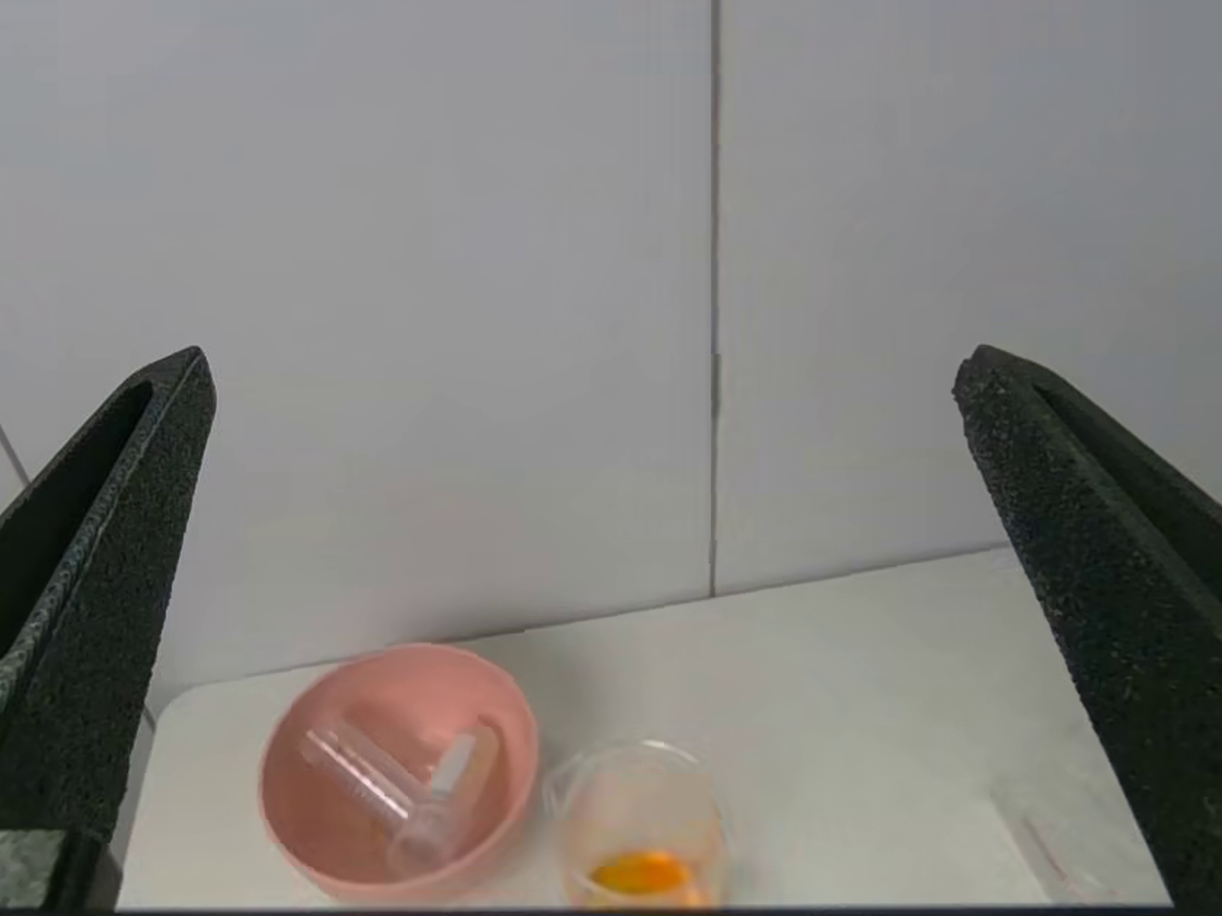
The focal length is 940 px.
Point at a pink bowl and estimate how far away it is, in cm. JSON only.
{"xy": [417, 691], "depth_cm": 56.0}
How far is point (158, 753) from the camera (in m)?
0.60
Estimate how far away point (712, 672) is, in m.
0.60
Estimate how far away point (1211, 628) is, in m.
0.07
